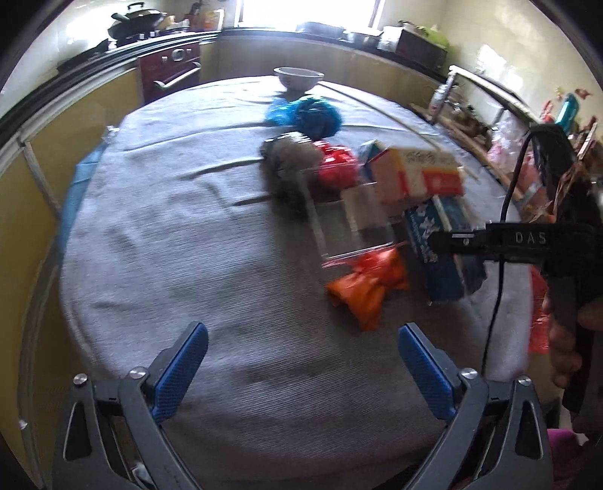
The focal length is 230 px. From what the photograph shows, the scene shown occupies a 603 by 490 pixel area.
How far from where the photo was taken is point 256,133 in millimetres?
306

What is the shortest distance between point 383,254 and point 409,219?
0.047 m

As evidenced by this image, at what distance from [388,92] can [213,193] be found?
5.394 ft

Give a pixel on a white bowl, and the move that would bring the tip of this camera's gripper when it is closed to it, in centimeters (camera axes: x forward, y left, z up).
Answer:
(297, 77), offset (27.9, 0.8, 45.2)

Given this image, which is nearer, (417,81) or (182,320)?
(182,320)

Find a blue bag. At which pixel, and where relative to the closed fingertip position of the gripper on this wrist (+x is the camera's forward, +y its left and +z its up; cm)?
[305, 112], offset (14.4, -0.6, 23.7)

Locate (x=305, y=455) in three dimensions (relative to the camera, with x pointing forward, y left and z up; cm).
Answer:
(11.1, -0.3, -12.8)

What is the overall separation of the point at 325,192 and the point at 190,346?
183 mm

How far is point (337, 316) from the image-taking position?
6.75 inches

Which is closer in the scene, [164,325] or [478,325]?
[164,325]

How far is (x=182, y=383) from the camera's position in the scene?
0.077m

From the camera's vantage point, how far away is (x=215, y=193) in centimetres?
22.2

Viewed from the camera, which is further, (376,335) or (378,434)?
(376,335)

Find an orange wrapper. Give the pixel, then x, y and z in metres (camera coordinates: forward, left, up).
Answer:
(367, 286), at (0.163, -0.048, -0.019)

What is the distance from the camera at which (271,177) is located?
0.249 metres

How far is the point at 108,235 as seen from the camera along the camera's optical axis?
171 millimetres

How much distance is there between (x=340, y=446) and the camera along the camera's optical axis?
0.380 feet

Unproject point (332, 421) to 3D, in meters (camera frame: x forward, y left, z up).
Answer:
(0.126, -0.021, -0.108)

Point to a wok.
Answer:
(138, 20)

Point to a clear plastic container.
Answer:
(339, 210)

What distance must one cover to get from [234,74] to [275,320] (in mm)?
1588

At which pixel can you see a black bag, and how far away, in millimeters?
(286, 161), 191 millimeters

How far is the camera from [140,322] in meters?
0.139
